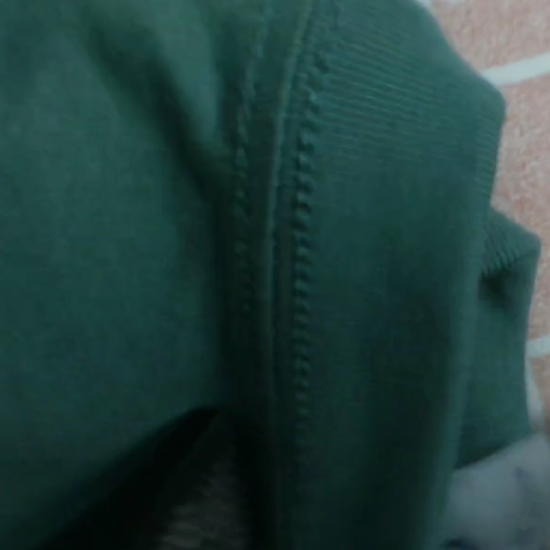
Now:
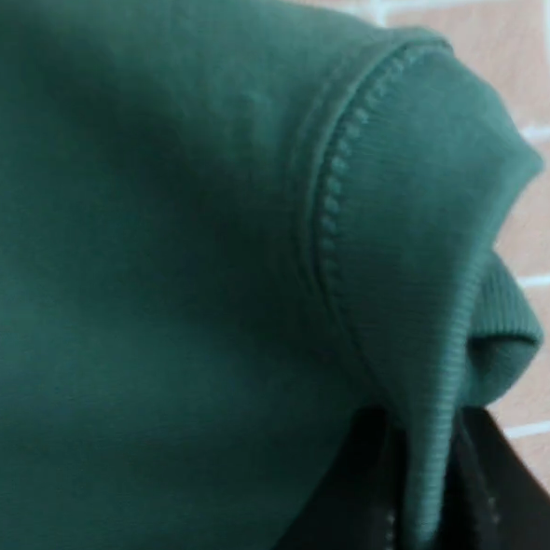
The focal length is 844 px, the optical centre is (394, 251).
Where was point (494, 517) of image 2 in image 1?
on the gripper
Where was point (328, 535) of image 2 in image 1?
on the gripper
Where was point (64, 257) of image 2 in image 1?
out of view
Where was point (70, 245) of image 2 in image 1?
out of view
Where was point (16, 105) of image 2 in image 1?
out of view
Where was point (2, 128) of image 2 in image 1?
out of view
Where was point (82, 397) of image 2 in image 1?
out of view
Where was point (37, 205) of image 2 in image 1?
out of view
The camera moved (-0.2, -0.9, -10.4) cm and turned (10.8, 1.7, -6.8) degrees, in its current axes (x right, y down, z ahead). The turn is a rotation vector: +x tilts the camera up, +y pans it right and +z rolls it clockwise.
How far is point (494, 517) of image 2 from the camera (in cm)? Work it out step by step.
Match in image 1: it moves with the camera, so can't triangulate
Depth ≈ 8.4 cm
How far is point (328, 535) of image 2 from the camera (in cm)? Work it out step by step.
Match in image 1: it moves with the camera, so can't triangulate
Depth ≈ 8.2 cm
